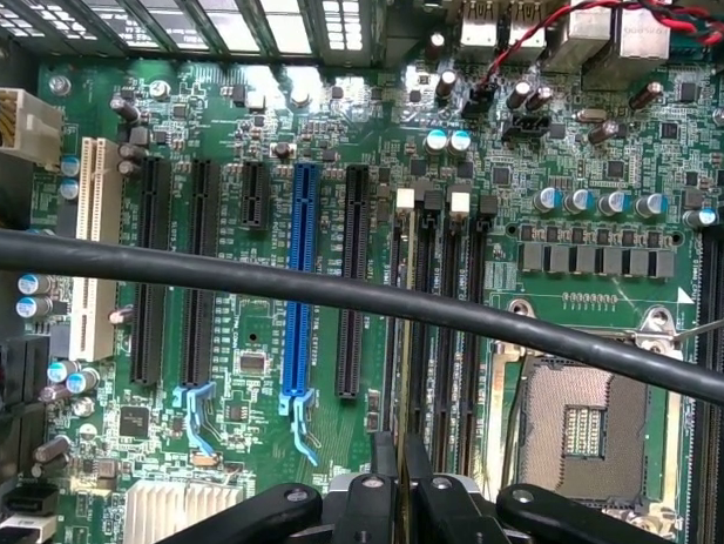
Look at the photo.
Looking through the camera, point 380,219 is about 18.8 cm away.
The camera depth at point 665,287 is 18.5 cm.
Straight-line distance, point 391,348 to point 665,287: 11.4 cm.
Point 251,388 sits 18.9 cm from the camera.
